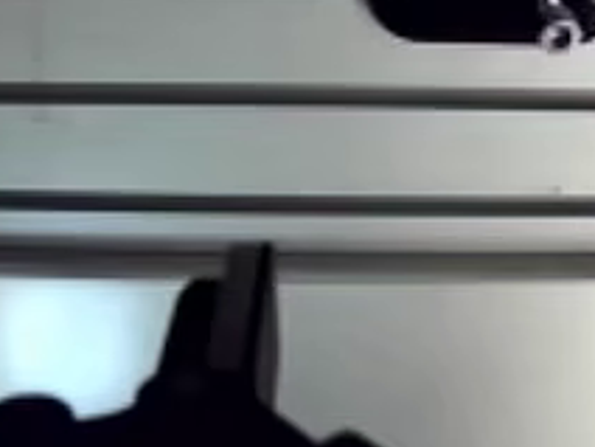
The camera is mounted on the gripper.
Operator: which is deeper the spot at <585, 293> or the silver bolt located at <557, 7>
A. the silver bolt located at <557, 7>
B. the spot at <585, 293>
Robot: B
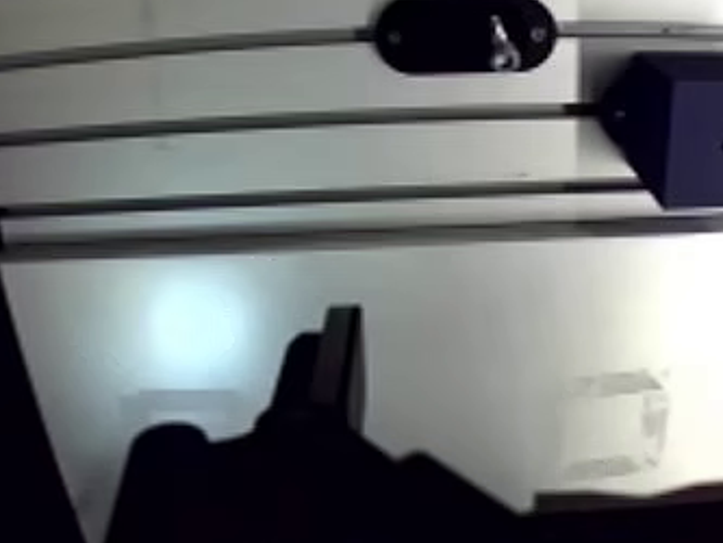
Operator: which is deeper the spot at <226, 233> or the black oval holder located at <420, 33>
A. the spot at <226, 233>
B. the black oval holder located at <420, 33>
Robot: A
